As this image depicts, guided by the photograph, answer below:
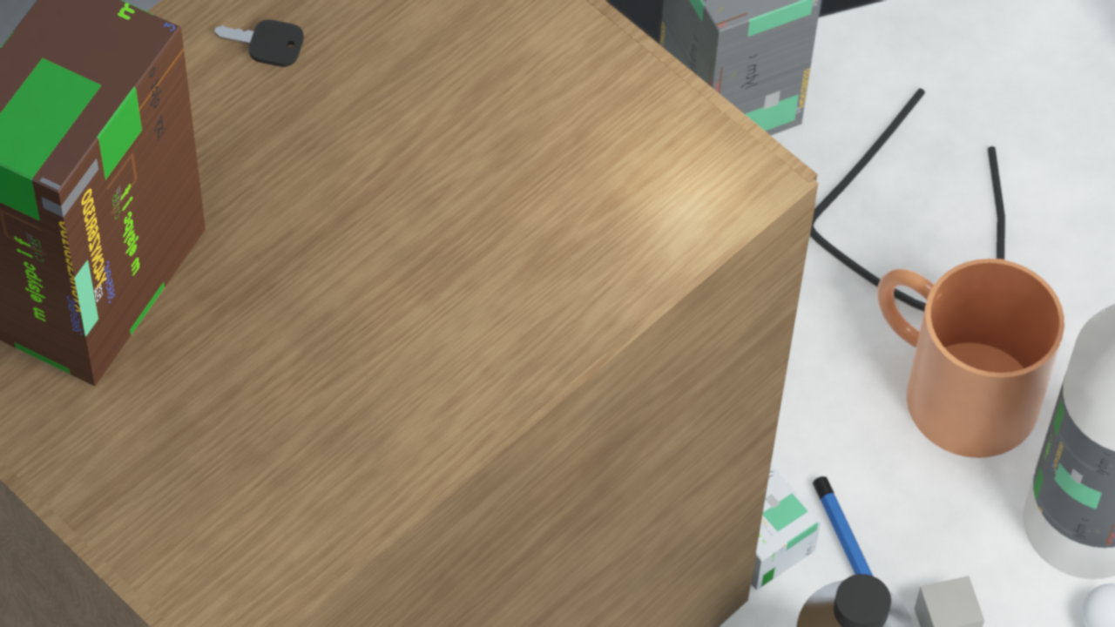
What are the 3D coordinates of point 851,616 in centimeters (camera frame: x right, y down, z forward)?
(15.7, 16.2, 174.8)

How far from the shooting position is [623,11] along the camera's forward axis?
3302 mm

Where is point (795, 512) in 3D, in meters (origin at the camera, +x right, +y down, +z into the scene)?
(0.137, 0.115, 1.888)

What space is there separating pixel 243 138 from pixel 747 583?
1.605ft

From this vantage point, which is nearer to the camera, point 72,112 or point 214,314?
point 72,112

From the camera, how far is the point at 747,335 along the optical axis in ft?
5.237

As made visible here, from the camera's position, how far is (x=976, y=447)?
194.4 centimetres

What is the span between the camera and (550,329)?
148.5 centimetres

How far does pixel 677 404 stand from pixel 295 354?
209 millimetres

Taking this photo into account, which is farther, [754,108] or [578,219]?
[754,108]

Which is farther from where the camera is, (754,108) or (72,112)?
(754,108)

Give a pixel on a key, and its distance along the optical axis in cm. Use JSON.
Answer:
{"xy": [268, 41], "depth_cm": 156.1}

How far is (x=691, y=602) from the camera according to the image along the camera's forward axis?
181.7 cm

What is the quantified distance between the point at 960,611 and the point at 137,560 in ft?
2.012

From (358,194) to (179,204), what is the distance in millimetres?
96

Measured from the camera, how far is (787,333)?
64.57 inches

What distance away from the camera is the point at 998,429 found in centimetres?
192.7

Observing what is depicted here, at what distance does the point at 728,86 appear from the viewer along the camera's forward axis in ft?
6.566
